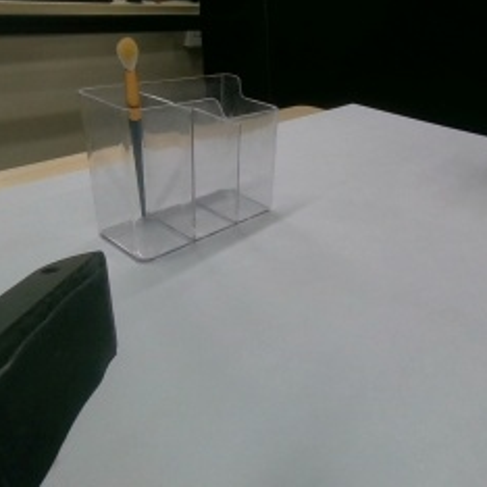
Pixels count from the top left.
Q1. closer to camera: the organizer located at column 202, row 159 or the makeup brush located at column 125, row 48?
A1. the makeup brush

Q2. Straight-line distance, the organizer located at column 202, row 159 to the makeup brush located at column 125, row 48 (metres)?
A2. 0.093m

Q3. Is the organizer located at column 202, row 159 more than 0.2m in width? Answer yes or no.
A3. no

